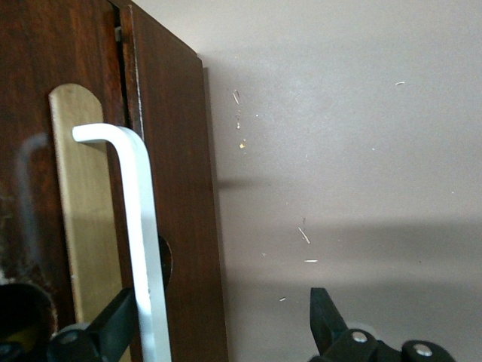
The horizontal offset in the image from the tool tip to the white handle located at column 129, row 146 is 4 centimeters left.
